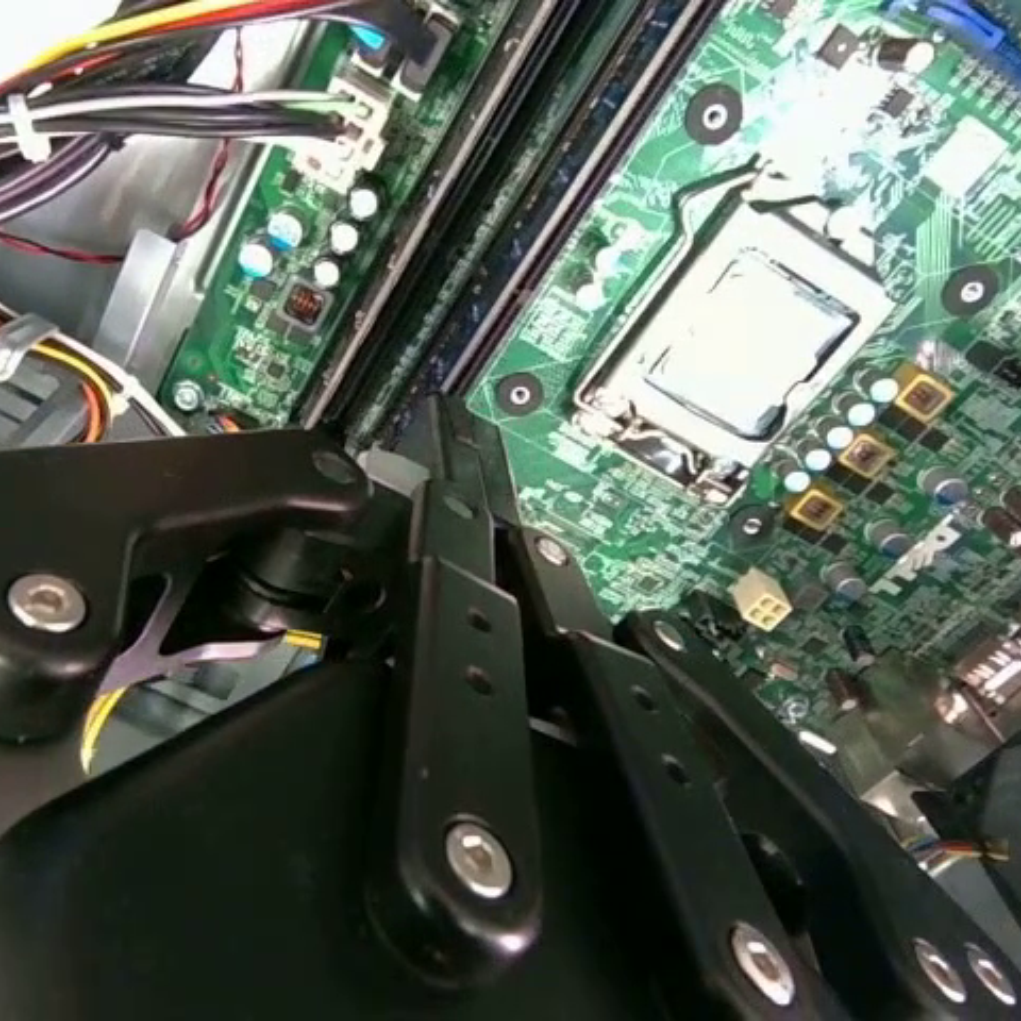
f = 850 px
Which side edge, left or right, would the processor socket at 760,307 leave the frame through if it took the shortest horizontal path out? right
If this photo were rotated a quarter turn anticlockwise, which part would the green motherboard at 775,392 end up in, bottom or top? top
